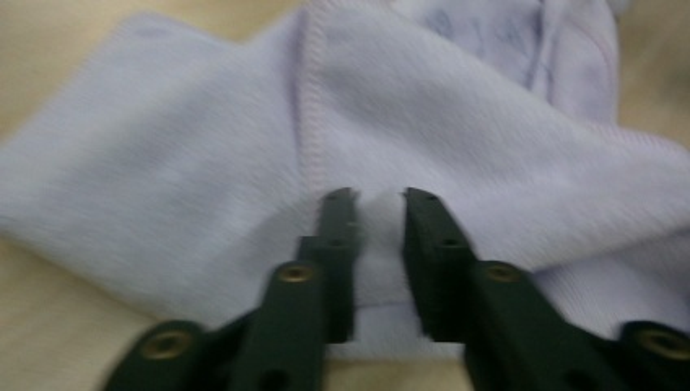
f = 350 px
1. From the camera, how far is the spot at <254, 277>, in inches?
3.7 in
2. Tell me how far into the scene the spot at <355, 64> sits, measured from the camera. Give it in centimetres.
14.4 cm
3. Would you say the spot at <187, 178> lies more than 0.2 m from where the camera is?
no
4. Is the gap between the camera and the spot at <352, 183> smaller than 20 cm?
yes
